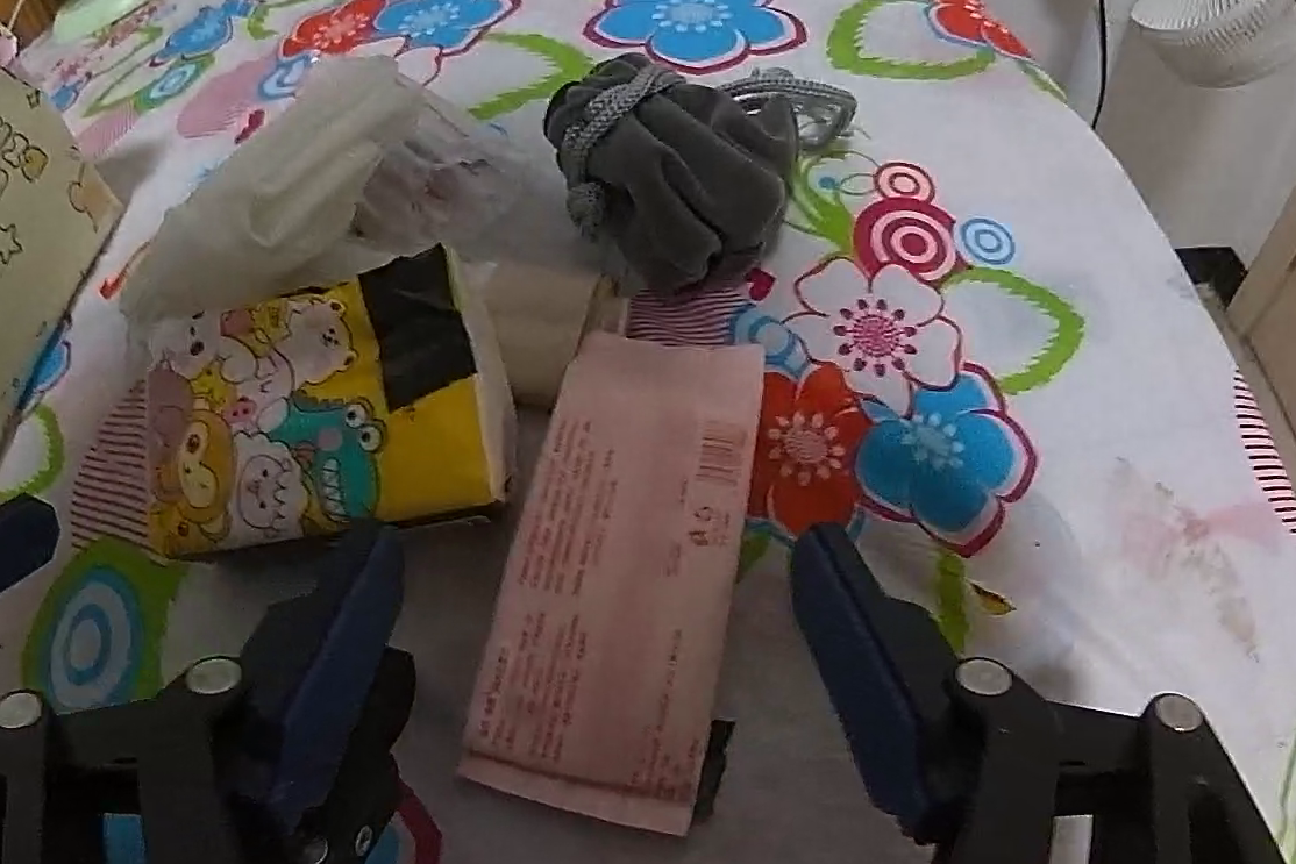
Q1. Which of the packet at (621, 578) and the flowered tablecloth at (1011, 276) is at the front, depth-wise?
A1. Going with the packet.

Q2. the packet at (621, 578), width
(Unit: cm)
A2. I'd put it at 3.9 centimetres.

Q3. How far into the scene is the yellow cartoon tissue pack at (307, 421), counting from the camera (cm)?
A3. 12.4 centimetres, roughly.

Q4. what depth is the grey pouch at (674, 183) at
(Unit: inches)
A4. Around 5.9 inches.

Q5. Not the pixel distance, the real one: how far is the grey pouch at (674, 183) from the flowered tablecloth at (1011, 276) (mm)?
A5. That's roughly 87 millimetres.

